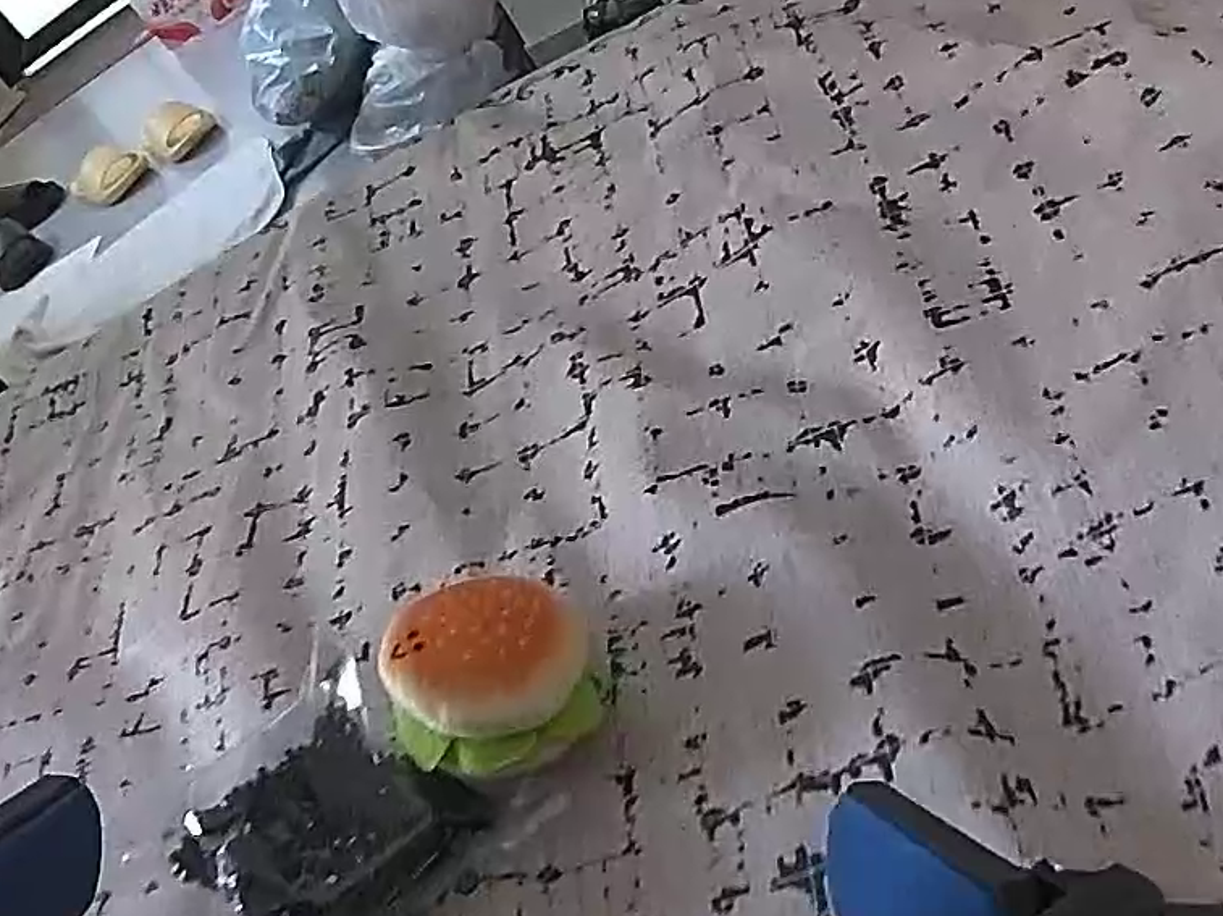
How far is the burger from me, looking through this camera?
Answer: About 0.268 m.
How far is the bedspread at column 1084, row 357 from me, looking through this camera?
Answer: About 0.257 m.
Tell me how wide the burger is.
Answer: Somewhere near 0.048 m.
